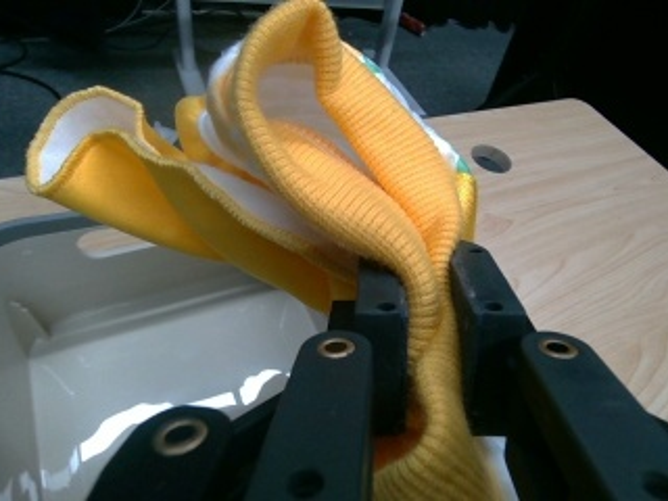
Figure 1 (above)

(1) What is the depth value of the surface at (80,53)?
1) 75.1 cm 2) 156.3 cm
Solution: 2
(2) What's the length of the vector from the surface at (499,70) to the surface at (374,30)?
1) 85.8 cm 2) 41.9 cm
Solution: 1
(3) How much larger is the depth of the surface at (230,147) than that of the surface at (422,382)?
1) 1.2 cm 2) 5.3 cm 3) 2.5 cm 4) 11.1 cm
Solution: 3
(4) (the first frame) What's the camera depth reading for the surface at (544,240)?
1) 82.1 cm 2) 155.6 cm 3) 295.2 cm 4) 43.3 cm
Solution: 4
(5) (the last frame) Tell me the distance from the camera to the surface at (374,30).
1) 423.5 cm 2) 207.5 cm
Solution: 2
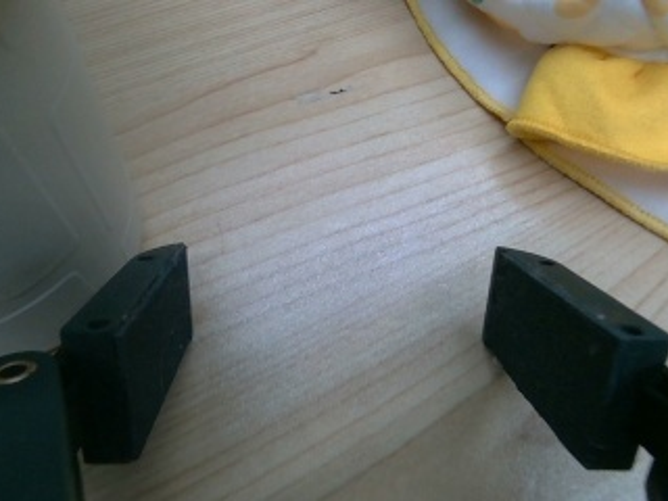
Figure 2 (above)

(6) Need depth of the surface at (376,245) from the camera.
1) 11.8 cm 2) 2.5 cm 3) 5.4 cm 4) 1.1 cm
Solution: 1
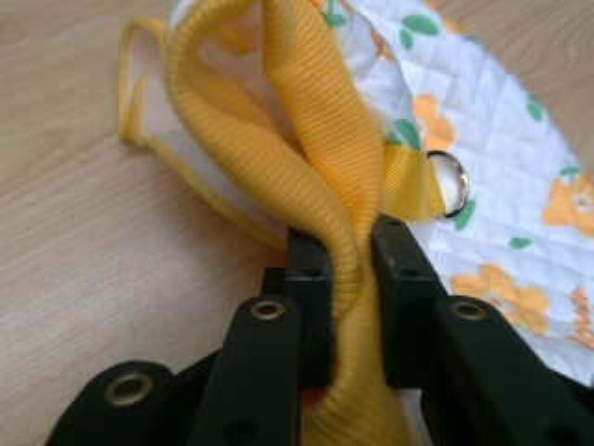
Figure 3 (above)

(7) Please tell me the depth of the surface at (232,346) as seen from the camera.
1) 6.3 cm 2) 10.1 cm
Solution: 1
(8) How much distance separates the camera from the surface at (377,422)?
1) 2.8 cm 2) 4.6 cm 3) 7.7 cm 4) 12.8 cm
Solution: 3
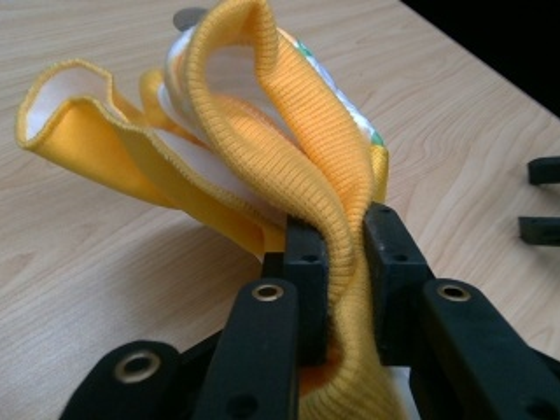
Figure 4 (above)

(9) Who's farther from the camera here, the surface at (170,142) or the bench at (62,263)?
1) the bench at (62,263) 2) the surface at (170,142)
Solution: 1
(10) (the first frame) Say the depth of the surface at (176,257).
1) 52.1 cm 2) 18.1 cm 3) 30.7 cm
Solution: 3
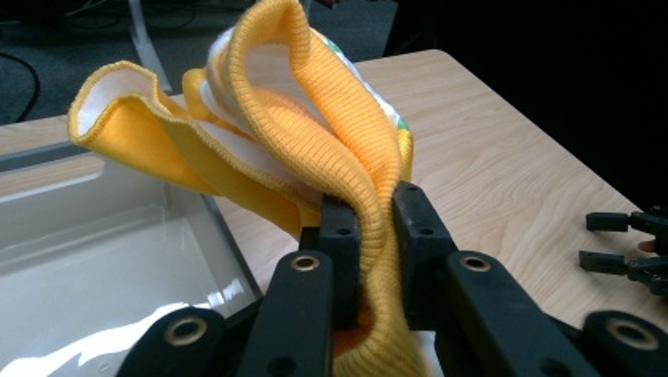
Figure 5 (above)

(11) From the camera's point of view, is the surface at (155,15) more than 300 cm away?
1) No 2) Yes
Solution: 1
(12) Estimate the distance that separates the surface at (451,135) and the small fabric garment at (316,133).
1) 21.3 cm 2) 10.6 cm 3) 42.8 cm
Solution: 3
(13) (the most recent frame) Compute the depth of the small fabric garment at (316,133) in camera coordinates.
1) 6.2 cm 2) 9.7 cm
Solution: 2
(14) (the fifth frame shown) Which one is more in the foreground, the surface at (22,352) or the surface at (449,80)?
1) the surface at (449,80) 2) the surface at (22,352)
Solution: 2
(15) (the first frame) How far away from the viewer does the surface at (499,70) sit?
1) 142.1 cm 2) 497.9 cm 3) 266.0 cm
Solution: 1
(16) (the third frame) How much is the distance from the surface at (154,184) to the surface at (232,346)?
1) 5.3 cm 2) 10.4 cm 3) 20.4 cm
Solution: 2
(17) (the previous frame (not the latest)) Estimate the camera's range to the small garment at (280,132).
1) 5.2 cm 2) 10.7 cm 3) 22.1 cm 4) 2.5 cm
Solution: 2
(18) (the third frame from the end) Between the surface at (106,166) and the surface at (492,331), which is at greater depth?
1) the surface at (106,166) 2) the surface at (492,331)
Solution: 1
